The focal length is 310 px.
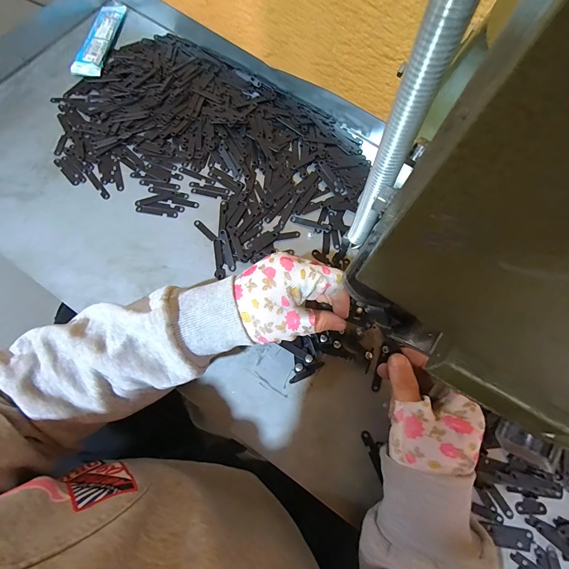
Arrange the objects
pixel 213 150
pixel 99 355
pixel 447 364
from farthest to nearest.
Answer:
pixel 213 150 → pixel 99 355 → pixel 447 364

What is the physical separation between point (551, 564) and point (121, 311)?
44.1 cm

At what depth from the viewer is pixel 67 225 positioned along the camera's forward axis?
1.249ft

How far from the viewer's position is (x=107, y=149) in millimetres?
409

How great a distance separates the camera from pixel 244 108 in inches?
16.44

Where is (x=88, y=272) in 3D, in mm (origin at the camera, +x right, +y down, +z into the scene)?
(-225, -13, 357)

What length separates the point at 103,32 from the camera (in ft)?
1.510

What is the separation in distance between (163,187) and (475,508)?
488 mm

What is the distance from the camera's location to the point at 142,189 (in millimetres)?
393

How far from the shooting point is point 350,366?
337 mm

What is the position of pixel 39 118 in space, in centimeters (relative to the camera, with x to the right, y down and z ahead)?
(-33.0, -22.3, 42.1)

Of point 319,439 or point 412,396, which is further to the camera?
point 319,439

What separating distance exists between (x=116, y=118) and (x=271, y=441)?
454 mm

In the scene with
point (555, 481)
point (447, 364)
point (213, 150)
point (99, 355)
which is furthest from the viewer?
point (213, 150)

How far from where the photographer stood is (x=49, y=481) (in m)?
0.230

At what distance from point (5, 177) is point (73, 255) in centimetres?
15.5

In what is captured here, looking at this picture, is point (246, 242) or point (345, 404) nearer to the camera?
point (345, 404)

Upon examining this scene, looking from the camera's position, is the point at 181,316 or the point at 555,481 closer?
the point at 181,316

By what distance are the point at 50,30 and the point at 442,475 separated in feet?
2.335

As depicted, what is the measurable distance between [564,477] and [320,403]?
24.6 centimetres

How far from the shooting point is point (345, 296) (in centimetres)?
27.0

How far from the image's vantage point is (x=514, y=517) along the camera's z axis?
294 mm

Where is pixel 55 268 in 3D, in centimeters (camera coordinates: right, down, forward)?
(-26.7, -1.9, 36.4)
